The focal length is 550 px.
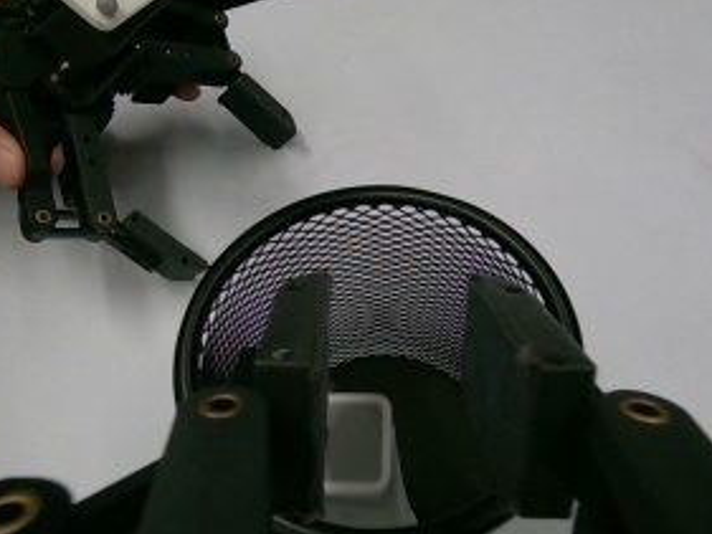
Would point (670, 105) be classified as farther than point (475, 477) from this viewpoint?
Yes

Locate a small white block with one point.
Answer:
[361,449]

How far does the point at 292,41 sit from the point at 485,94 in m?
0.13

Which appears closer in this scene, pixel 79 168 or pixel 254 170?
pixel 79 168

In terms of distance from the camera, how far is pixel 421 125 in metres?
0.30

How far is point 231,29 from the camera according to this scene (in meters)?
0.38

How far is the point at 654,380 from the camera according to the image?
0.701ft

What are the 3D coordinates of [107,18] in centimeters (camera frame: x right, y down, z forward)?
(-8.4, -8.4, 18.4)

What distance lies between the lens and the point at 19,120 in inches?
8.14

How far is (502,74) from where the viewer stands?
0.33 meters

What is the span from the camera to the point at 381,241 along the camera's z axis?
0.16m

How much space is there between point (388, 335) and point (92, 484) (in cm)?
12.5

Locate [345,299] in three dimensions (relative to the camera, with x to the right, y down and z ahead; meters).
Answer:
(-0.003, 0.011, 0.183)

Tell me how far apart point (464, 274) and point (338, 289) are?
0.137 feet

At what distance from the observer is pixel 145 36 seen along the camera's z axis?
9.81 inches

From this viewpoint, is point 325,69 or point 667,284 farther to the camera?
point 325,69

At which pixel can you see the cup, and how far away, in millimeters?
[378, 211], 150 millimeters

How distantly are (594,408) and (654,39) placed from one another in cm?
34.5

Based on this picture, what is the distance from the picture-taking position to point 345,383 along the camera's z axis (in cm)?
21.5
